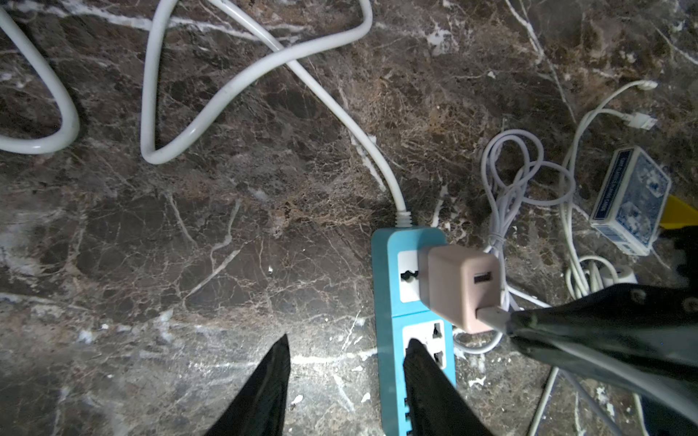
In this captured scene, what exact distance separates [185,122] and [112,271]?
0.102 metres

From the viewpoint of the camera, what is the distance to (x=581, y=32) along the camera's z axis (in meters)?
0.271

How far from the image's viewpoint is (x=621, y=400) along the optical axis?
264mm

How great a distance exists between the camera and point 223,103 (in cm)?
14.2

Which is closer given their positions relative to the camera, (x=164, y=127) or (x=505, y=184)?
(x=164, y=127)

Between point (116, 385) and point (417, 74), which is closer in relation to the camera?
point (116, 385)

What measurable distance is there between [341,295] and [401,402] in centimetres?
7.8

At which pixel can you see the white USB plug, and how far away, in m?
[489,317], 0.127 m

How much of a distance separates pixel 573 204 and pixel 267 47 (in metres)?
0.329

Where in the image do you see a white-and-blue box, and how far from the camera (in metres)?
[631, 200], 0.252 metres

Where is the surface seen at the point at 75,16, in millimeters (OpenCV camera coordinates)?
(-172, -117, 156)

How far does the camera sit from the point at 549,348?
0.333 ft

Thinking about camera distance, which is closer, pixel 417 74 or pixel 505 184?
pixel 417 74

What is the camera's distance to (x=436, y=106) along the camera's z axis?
0.221 meters

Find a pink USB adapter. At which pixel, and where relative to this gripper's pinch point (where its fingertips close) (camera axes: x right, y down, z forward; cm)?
(457, 286), offset (6.4, -1.1, 4.2)

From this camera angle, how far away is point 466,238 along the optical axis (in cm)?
22.4

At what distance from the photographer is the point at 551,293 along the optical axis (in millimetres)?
246

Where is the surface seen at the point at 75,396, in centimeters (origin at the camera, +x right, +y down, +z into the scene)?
(-16.3, 10.6, 14.9)

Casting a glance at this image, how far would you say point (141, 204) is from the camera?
0.162m

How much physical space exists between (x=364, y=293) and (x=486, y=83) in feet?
0.715
